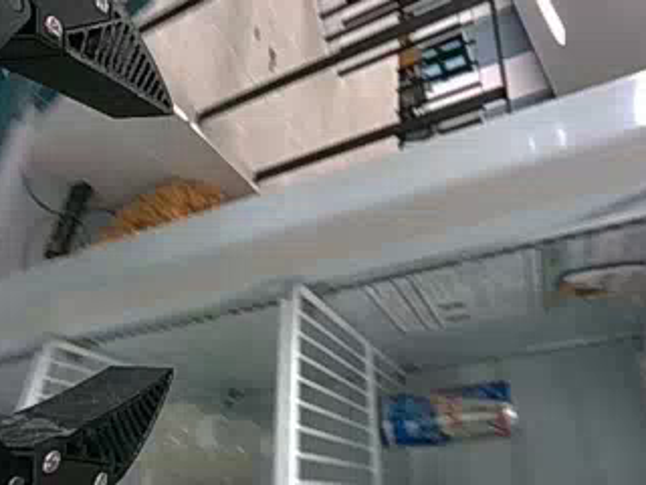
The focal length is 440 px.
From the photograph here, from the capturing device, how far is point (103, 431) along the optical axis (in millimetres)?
126

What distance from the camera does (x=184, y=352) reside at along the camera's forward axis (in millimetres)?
503

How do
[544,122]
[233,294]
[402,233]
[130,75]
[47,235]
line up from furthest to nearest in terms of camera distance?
[47,235] → [233,294] → [402,233] → [544,122] → [130,75]

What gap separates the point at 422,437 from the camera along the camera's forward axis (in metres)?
0.411

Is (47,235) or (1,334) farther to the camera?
(47,235)

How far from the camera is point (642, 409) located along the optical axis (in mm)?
479

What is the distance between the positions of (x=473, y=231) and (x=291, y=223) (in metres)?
0.126

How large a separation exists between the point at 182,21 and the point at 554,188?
1.392 m

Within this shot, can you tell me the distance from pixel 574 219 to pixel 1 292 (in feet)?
1.597

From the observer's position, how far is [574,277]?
35.8cm

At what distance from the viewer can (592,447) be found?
1.591ft

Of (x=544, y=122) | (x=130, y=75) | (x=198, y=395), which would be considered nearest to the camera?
(x=130, y=75)

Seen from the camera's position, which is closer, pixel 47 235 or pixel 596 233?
pixel 596 233

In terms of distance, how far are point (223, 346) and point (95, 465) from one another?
0.371 metres

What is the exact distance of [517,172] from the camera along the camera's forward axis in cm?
25.1

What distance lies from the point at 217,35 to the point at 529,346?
1456mm

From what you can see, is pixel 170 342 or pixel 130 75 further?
pixel 170 342

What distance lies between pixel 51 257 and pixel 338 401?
1.231 metres

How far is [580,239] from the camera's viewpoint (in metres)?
0.310

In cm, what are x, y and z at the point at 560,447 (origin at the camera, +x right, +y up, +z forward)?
(27.4, -23.7, 49.8)

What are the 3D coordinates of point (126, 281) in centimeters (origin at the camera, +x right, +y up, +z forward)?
(-15.9, -3.2, 35.8)

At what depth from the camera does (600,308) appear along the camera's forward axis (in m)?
0.419

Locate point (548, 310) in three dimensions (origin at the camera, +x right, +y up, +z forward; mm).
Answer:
(221, -66, 424)
